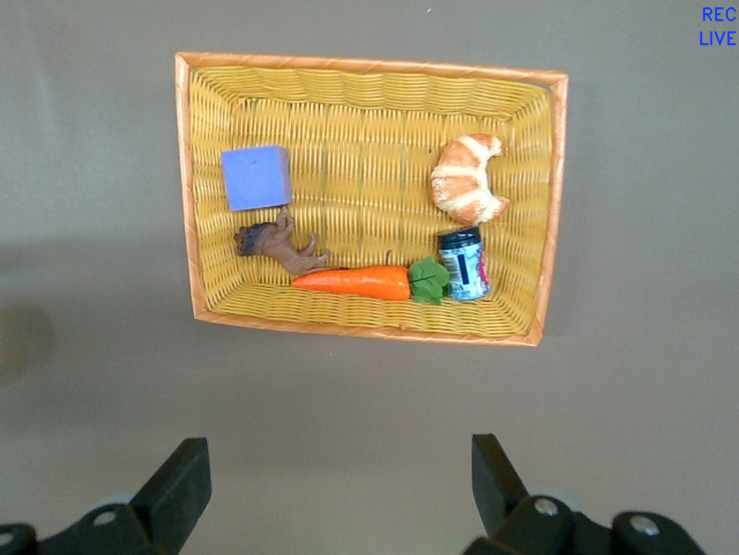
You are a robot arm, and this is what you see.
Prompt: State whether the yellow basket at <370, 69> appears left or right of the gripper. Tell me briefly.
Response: Right, that's it.

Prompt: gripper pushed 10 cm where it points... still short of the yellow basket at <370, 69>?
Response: yes

